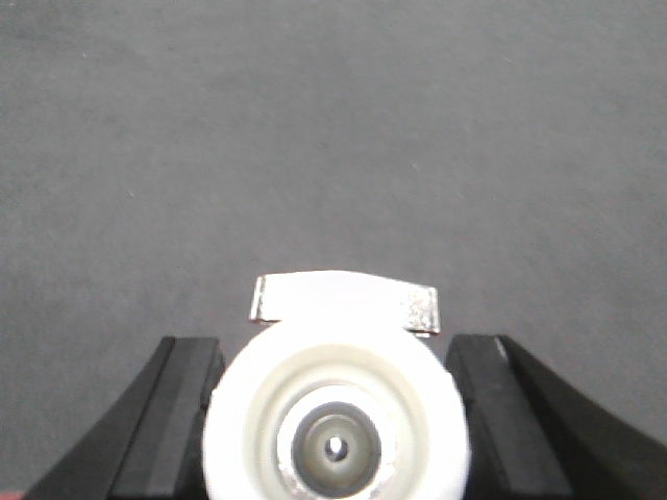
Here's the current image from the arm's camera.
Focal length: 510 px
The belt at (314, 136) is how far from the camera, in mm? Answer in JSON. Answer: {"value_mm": 536}
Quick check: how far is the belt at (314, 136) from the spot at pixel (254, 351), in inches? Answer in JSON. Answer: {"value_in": 17.9}
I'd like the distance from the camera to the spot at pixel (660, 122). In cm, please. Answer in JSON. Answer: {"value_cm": 53.7}
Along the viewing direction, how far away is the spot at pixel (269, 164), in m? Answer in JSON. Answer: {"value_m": 0.515}
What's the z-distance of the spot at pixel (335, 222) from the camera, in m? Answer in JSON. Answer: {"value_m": 0.467}
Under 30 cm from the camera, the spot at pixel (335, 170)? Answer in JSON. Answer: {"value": false}
